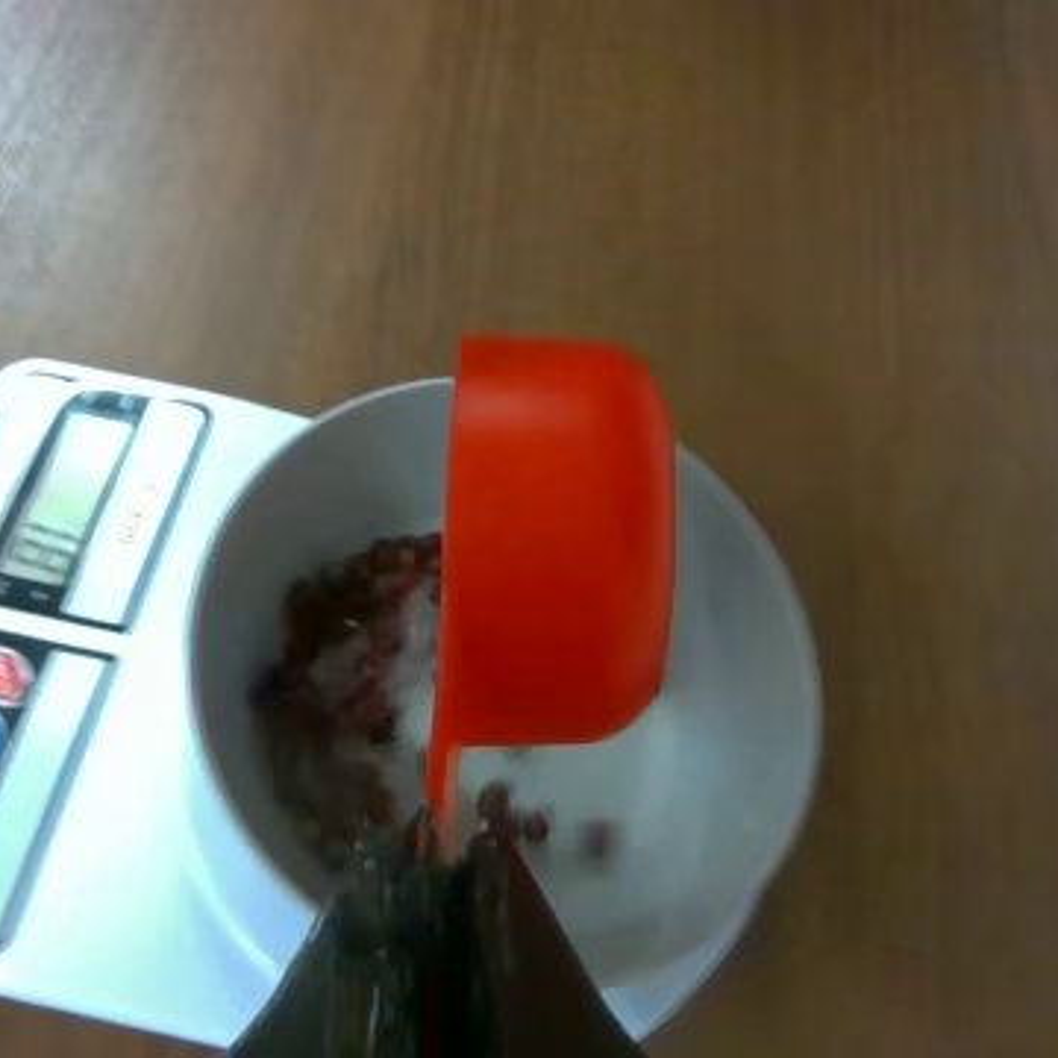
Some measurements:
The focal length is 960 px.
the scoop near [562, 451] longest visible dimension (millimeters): 47
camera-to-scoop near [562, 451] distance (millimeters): 103
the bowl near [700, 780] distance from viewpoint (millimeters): 207
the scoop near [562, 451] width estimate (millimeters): 26
